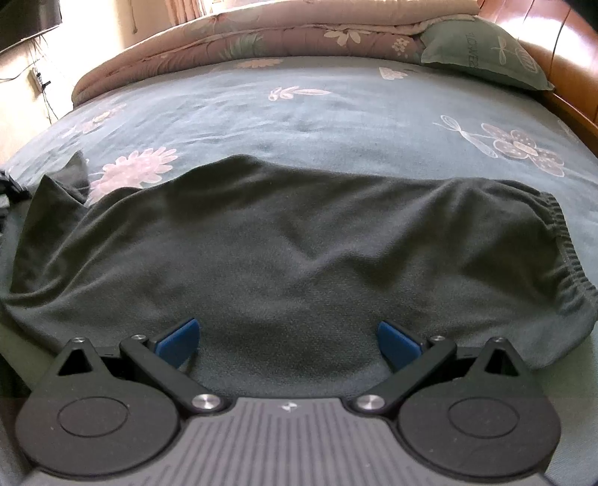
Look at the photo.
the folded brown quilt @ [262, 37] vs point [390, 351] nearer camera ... point [390, 351]
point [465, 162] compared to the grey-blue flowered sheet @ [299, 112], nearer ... point [465, 162]
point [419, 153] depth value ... 26.9 centimeters
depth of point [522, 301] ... 13.8 centimeters
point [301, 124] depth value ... 33.4 centimeters
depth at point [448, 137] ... 29.9 centimeters
